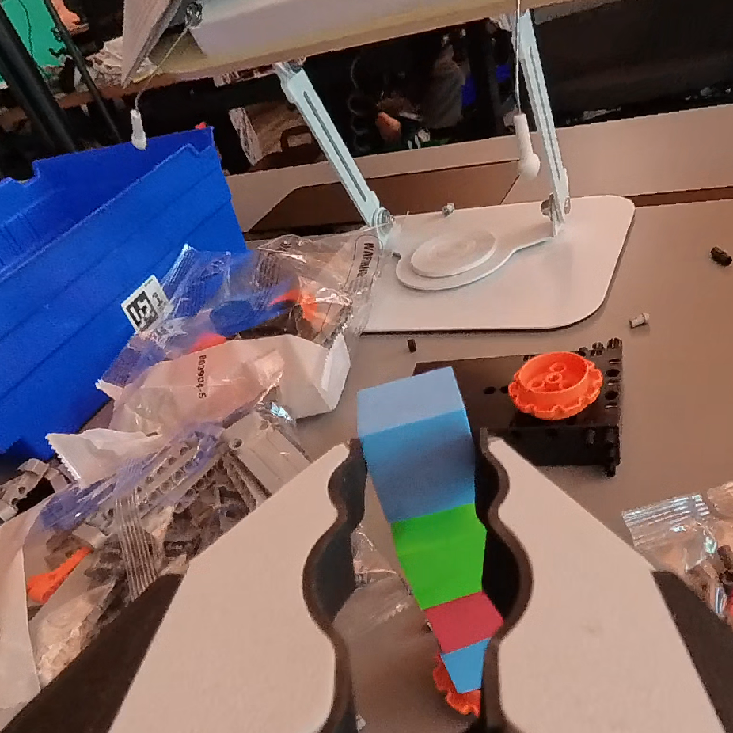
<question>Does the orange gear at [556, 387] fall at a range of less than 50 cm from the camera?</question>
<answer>Yes.</answer>
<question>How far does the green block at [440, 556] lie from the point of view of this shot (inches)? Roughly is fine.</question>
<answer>Depth: 6 in.</answer>
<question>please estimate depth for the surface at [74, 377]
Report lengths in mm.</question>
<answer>Looks like 446 mm.</answer>
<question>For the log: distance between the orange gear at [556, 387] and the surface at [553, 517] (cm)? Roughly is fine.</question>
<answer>Roughly 19 cm in a straight line.</answer>
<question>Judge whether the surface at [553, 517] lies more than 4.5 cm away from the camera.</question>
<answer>Yes.</answer>
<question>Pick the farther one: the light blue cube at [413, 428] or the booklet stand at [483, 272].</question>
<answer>The booklet stand is deeper.</answer>
